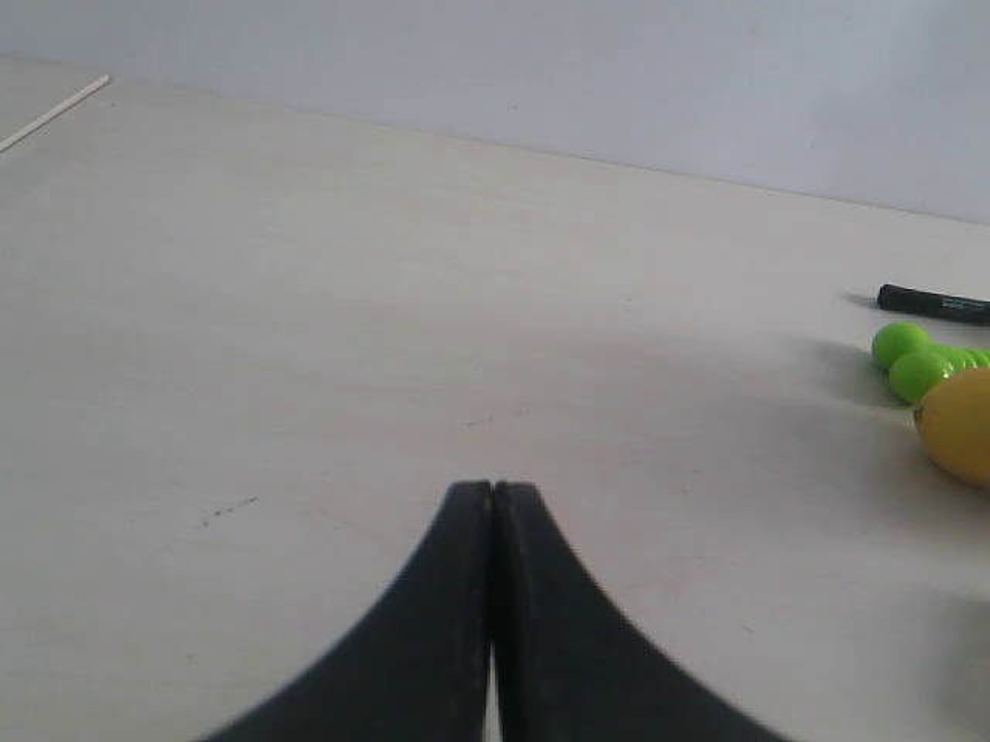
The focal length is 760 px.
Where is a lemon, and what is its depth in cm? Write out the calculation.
Location: (953, 410)
Opposite edges: (952, 377), (952, 473)
Span in the image = 473 - 377 = 96 px
True span: about 4.6 cm
Depth = focal length * true span / span in the image = 760 * 4.6 / 96 = 36.4 cm
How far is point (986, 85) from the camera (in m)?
0.60
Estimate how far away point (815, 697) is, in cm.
27.7
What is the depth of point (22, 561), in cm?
29.3
